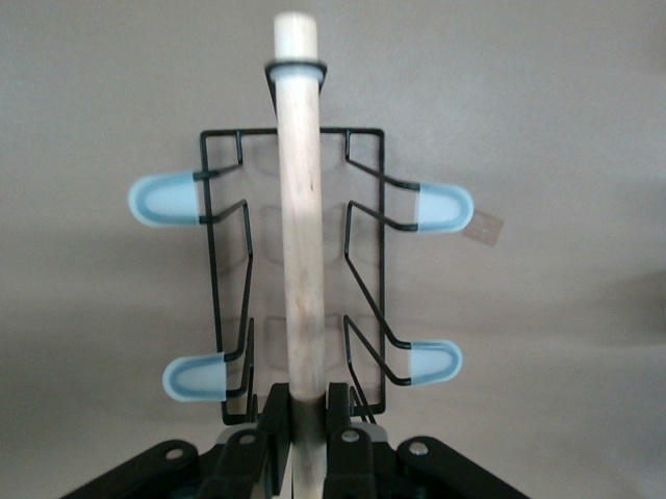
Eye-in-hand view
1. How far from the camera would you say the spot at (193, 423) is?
about 331 millimeters
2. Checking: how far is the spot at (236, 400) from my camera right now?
about 329 millimeters
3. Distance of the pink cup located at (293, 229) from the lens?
I'd need a view that shows the pink cup, and this one doesn't.
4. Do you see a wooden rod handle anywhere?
yep
